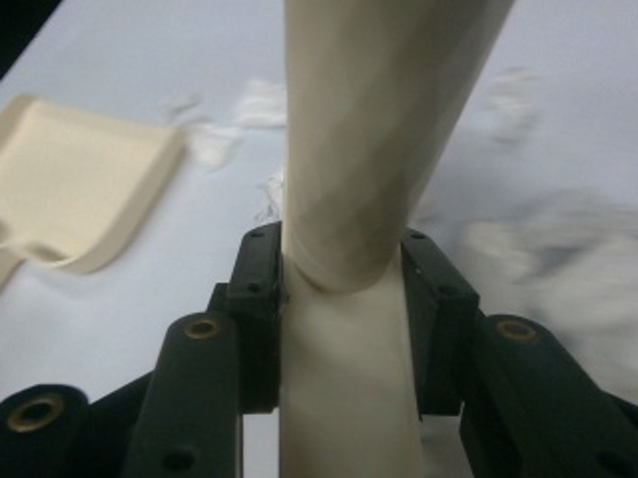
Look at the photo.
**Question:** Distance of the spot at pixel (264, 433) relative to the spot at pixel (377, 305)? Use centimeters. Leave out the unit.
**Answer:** 10.3

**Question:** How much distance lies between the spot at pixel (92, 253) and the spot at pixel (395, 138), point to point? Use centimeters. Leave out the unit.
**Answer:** 20.5

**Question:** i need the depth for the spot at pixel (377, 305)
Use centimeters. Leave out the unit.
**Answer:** 8.8

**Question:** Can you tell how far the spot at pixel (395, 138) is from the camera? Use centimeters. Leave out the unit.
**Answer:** 5.4

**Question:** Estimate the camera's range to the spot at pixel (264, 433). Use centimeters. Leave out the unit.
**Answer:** 16.5

